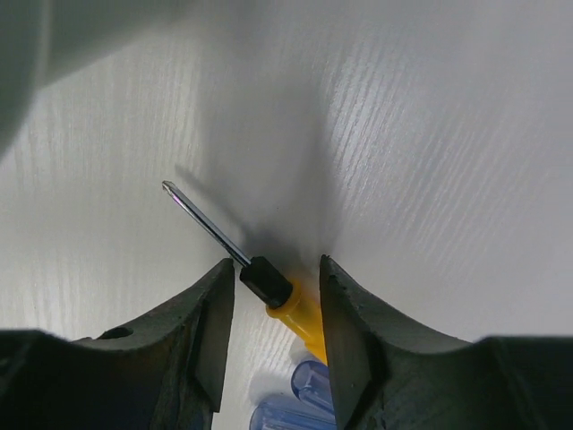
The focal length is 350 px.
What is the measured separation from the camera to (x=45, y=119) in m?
0.119

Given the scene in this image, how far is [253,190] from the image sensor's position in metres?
0.135

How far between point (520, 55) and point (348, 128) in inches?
2.42

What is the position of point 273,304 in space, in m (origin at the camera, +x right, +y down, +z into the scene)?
(-0.005, 0.035, 0.144)

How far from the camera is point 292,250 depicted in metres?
0.148

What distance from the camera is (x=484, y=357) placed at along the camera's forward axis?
1.33 inches

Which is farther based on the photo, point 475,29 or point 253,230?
point 253,230

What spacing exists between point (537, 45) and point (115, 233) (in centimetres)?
16.7

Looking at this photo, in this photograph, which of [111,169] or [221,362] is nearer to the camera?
[221,362]

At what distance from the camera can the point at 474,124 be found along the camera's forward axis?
127mm

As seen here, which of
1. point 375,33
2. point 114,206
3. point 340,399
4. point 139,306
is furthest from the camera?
point 139,306

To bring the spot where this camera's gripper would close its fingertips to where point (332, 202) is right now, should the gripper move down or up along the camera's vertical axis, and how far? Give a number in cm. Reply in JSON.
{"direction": "up", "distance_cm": 2.6}

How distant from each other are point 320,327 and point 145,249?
0.081 metres

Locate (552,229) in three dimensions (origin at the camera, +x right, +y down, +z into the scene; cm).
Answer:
(11.4, 0.5, 14.9)

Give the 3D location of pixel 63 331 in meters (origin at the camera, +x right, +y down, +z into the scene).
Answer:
(-0.105, 0.053, 0.163)

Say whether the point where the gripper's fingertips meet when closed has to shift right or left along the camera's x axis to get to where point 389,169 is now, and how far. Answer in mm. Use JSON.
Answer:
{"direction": "right", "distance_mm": 43}

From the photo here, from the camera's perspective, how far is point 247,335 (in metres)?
0.169

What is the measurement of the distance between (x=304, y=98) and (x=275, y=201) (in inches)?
1.56

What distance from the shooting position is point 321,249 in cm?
14.8

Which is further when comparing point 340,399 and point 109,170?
point 109,170

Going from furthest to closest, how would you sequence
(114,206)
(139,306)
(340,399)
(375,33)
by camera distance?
(139,306) → (114,206) → (375,33) → (340,399)

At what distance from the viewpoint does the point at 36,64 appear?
0.366ft

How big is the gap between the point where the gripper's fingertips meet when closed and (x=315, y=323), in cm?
3.0

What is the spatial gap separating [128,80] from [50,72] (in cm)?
2.5

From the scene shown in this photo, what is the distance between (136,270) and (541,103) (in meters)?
0.170

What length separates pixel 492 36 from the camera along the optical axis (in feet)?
0.373

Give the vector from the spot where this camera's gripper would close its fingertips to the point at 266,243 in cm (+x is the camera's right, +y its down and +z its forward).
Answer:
(-0.5, -1.0, -0.3)
